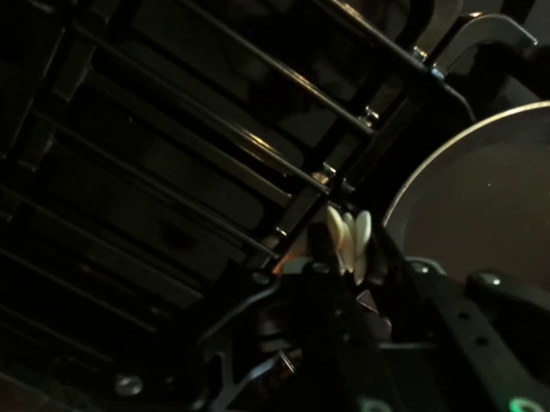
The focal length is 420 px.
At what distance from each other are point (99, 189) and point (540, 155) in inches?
12.74

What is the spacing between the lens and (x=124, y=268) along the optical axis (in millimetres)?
361

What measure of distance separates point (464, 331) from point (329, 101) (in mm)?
209

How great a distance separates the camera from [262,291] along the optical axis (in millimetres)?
115

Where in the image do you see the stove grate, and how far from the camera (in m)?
[255,139], 0.311 m

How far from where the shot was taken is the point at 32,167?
0.317 meters

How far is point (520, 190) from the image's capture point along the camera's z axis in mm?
296

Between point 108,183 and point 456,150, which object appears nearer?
point 456,150

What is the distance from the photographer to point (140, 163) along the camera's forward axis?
331 millimetres

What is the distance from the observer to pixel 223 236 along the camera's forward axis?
1.139 feet

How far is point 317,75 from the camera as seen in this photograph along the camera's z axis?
0.309 m

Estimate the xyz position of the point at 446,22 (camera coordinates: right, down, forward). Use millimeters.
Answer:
(114, -123, 283)

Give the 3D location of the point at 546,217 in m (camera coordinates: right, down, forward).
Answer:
(0.193, 0.008, 0.304)

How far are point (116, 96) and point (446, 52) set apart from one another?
235mm

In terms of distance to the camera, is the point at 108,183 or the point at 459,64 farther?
the point at 108,183

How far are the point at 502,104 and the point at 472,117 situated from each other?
0.049 metres

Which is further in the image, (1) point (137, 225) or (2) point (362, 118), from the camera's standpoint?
(1) point (137, 225)

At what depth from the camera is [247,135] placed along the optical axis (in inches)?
12.19
